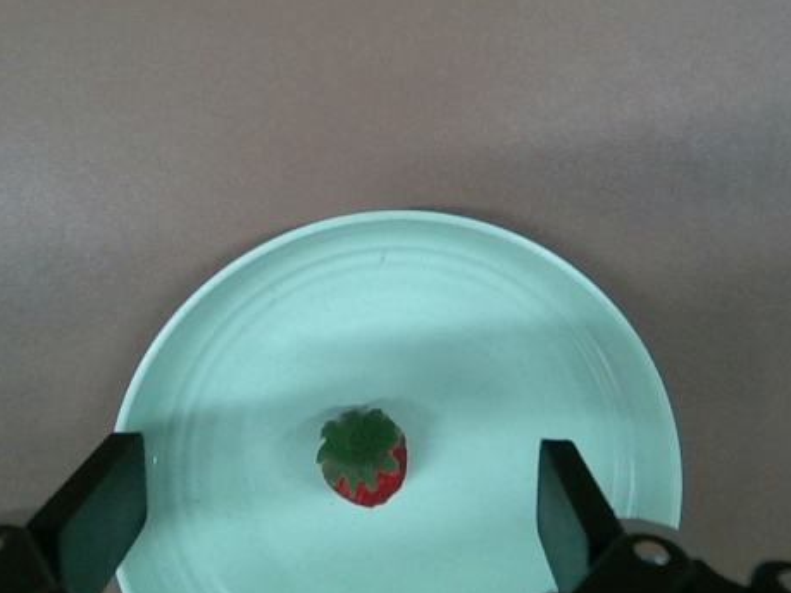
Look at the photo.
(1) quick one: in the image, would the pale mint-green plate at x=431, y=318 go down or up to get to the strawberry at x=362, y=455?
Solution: down
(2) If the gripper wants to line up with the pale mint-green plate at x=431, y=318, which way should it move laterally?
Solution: right
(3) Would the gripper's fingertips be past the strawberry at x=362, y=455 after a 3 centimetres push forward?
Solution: no
